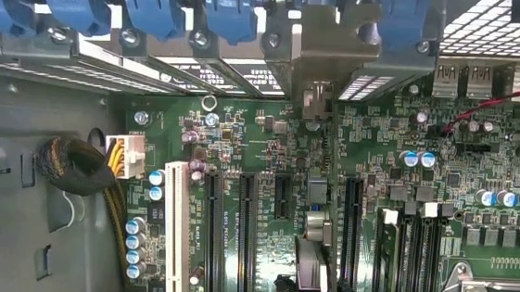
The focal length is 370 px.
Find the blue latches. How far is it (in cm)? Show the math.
Position in the image: (149, 7)
Edge pixels: (127, 12), (183, 12)
Size in the image = 183 − 127 = 56 px
Real size ≈ 1.4 cm
Depth = focal length × real size / size in the image = 370 × 1.4 / 56 = 9.2 cm
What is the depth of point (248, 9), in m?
0.09
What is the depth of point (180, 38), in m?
0.10
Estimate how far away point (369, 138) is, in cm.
21.1
